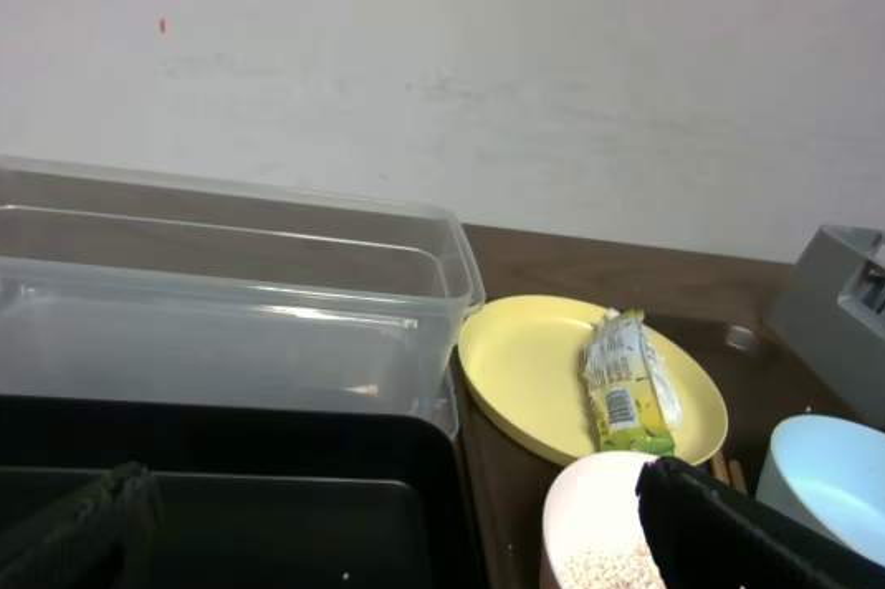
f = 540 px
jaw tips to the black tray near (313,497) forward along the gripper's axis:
13.6 centimeters
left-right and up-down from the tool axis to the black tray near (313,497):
4.3 centimeters to the left and 14.4 centimeters down
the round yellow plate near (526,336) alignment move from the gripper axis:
10.4 centimeters to the right and 14.3 centimeters down
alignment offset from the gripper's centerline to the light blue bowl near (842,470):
27.2 centimeters to the right and 16.3 centimeters down
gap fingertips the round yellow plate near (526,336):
35.0 centimeters
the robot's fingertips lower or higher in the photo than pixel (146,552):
higher
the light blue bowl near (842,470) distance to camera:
32.3 centimeters
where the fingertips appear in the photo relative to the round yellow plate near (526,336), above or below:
below
